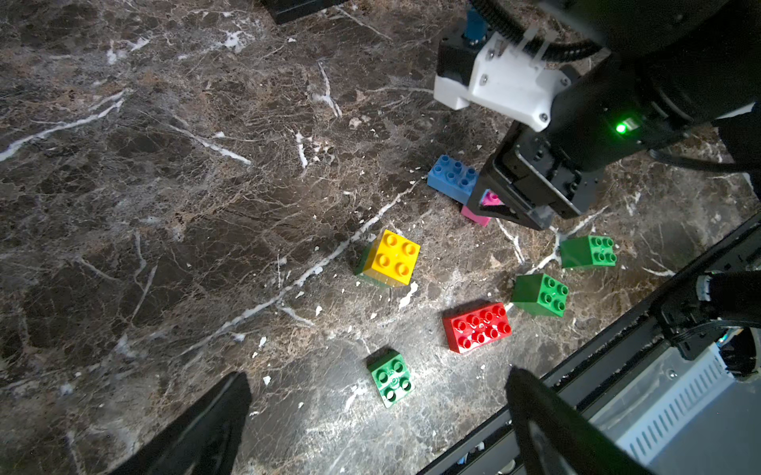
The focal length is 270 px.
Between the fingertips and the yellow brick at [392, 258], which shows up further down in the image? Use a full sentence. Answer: The fingertips are further down in the image.
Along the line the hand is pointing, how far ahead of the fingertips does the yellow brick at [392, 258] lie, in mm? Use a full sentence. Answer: Looking down the gripper's axis, the fingertips are behind the yellow brick at [392, 258] by 110 mm.
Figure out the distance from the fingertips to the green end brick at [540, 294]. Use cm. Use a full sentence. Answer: The distance separating the green end brick at [540, 294] from the fingertips is 24.5 cm.
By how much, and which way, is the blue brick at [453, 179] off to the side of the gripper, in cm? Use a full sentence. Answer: The left-right offset of the blue brick at [453, 179] with respect to the end effector is 8.6 cm to the right.
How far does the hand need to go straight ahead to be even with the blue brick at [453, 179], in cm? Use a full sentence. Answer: The along-axis distance from the fingertips to the blue brick at [453, 179] works out to 21.8 cm.
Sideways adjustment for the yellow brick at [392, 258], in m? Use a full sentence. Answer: The side offset from the fingertips to the yellow brick at [392, 258] works out to 0.015 m to the right.
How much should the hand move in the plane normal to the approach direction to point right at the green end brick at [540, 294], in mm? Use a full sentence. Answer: To line the gripper up with the green end brick at [540, 294] in its own frame, it should move 171 mm to the right and 89 mm down.
